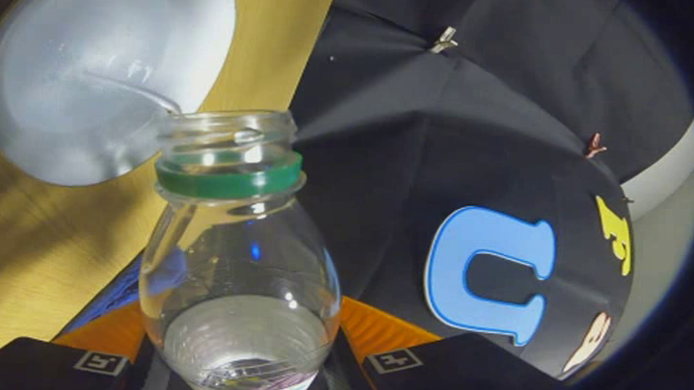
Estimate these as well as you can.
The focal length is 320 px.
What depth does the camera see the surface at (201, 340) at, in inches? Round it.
Around 3 inches.

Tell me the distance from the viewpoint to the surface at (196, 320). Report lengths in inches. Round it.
Around 3 inches.

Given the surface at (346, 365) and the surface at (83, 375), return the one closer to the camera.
The surface at (83, 375).

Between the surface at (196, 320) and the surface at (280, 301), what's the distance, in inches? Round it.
Around 1 inch.

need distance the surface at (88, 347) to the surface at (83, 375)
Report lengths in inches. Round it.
Around 1 inch.

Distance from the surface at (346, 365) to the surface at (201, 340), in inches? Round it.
Around 2 inches.

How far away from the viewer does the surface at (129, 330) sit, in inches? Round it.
Around 3 inches.

